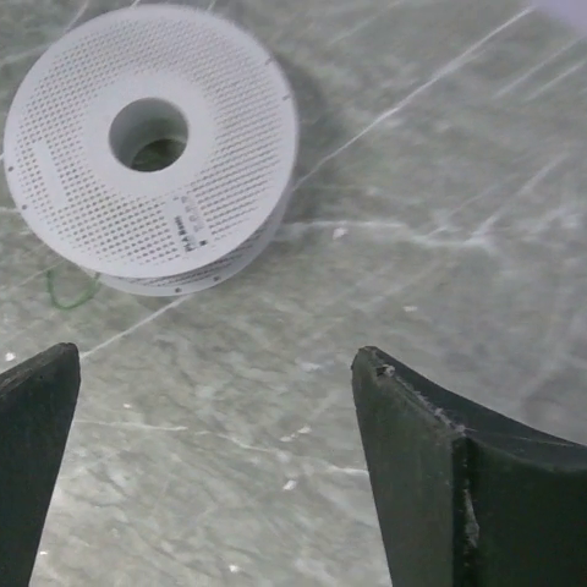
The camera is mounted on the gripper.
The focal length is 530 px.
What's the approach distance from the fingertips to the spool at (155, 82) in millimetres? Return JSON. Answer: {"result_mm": 264}
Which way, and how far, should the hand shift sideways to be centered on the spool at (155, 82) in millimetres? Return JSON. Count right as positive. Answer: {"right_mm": -51}
